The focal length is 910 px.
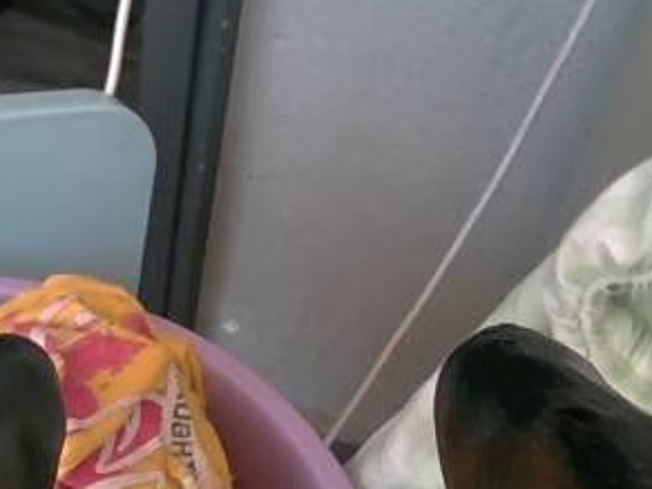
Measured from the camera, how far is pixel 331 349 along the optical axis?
103.3cm

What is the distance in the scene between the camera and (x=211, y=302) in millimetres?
1036

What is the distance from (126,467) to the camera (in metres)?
0.321

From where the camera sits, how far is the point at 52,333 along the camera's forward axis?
34.7cm

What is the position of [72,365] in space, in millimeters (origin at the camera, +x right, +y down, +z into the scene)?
(-97, 46, 336)

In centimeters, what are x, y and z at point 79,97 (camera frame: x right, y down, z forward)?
(-13.4, -8.0, 48.7)

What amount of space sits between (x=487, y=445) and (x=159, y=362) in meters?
0.271

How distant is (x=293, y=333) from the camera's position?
1033 mm

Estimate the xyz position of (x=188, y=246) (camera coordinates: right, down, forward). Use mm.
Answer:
(-147, 2, 960)

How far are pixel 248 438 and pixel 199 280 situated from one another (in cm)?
60.8

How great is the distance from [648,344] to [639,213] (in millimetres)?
42

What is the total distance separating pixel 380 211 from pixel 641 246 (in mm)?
658

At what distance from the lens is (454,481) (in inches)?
4.13

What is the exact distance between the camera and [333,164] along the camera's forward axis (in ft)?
3.094

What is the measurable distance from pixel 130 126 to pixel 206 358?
15.2cm

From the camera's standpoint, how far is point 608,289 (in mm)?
308

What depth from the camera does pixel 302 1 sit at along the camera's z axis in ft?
2.897

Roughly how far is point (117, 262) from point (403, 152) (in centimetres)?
45.5
